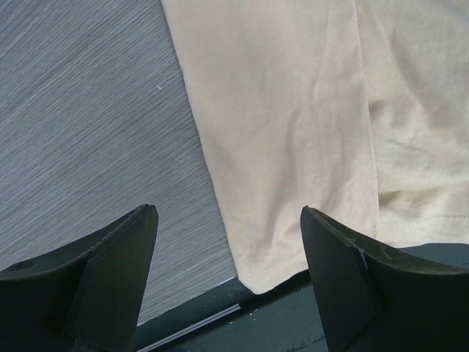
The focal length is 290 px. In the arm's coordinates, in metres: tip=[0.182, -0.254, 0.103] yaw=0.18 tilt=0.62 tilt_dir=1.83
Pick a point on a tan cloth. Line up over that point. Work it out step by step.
Tan cloth: pixel (286, 76)
Spot straight below the gripper: (235, 171)
Offset right in the picture: about 0.037 m
Offset up in the picture: about 0.074 m
Picture right, in the arm's axes = (cos(yaw), sin(yaw)) = (cos(0.18), sin(0.18)) = (0.984, 0.179)
Picture up, in the arm's axes = (-sin(yaw), cos(yaw)) = (-0.179, 0.984)
Move = offset right * picture right + offset up * picture up = 0.037 * (0.984, 0.179) + 0.074 * (-0.179, 0.984) = (0.023, 0.079) m
New position = tip + move = (0.182, -0.254) + (0.023, 0.079) = (0.205, -0.175) m
Distance to move = sqrt(0.023^2 + 0.079^2) = 0.082 m
Lined up before moving (within 0.02 m)? 0.082 >= 0.02, so no
